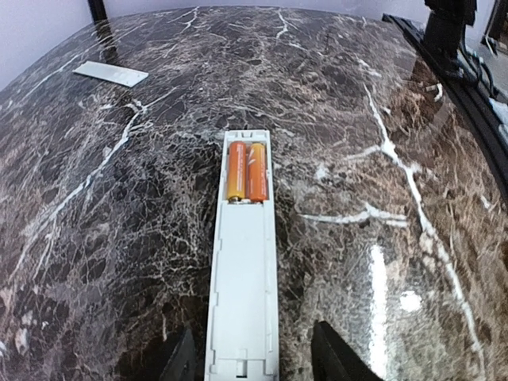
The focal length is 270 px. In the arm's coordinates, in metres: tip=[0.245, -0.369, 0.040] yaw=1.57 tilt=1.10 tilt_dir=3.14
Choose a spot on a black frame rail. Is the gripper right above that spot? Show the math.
Black frame rail: at (468, 87)
Where the gripper would land: (254, 337)
Error right in the picture ≈ 0.309 m
Error up in the picture ≈ 0.267 m
Picture right, in the arm's axes = (cos(yaw), sin(yaw)) = (cos(1.57), sin(1.57)) = (0.001, 1.000)
Picture up, in the arm's axes = (-sin(yaw), cos(yaw)) = (-1.000, 0.001)
Move = error right * picture right + error up * picture up = 0.309 * (0.001, 1.000) + 0.267 * (-1.000, 0.001) = (-0.267, 0.309) m
New position = tip + move = (0.245, -0.369) + (-0.267, 0.309) = (-0.022, -0.060) m
Length of the move = sqrt((-0.267)^2 + 0.309^2) = 0.408 m
Lined up (within 0.02 m)? 0.408 >= 0.02, so no
